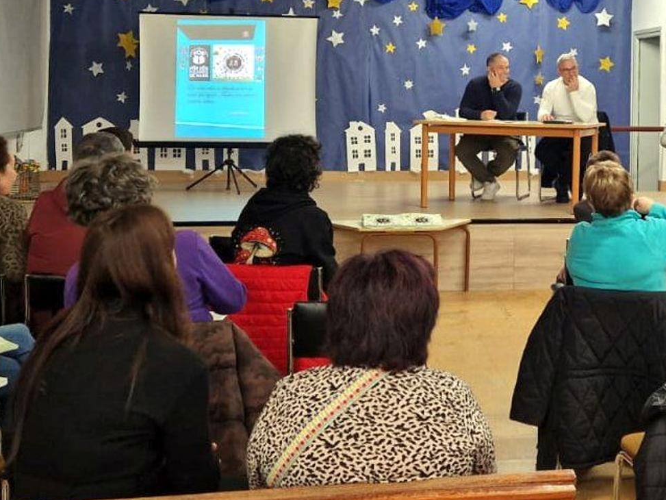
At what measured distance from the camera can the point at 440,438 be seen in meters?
1.88

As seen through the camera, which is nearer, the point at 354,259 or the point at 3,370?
the point at 354,259

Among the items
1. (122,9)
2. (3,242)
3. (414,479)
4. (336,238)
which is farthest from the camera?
(122,9)

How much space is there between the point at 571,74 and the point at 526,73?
2699 millimetres

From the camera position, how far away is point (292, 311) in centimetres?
351

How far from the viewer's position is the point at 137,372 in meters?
1.95

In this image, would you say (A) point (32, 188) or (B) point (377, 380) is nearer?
(B) point (377, 380)

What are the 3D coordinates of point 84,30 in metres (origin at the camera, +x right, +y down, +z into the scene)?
(-2.37, -2.09, 10.37)

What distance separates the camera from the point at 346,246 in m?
7.03

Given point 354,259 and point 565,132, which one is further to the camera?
point 565,132

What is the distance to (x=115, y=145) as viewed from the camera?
426cm

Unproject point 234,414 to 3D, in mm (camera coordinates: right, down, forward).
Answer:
(-267, 446, 2963)

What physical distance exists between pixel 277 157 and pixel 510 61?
706cm

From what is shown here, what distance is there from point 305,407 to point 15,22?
7.33 m

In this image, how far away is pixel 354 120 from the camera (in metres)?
10.9

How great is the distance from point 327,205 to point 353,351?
6.28 m

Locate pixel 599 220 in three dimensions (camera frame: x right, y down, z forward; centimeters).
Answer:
(89, -10, 364)

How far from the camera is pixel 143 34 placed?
10.1 m

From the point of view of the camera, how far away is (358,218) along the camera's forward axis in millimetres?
7390

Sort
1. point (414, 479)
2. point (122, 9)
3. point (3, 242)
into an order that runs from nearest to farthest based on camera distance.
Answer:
point (414, 479) < point (3, 242) < point (122, 9)

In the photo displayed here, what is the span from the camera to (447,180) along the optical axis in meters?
11.0

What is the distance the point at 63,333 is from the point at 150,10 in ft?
28.6

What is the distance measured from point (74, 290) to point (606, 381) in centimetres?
159
